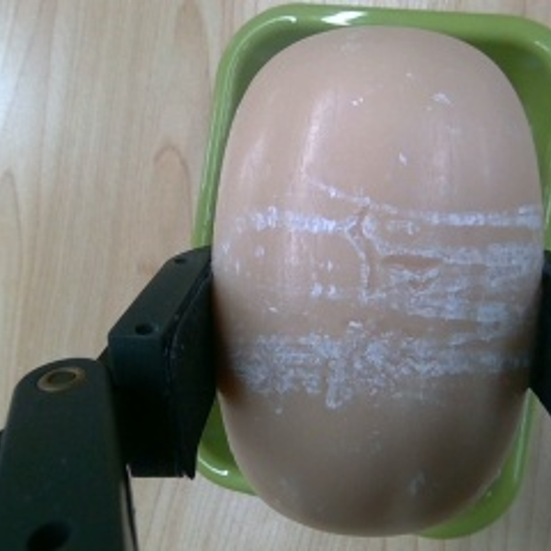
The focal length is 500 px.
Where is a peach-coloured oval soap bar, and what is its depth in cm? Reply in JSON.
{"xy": [377, 221], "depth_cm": 6.9}
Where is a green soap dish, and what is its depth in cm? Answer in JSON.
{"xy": [524, 47], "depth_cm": 11.7}
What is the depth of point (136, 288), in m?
0.174
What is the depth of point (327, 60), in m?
0.075
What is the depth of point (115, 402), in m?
0.067
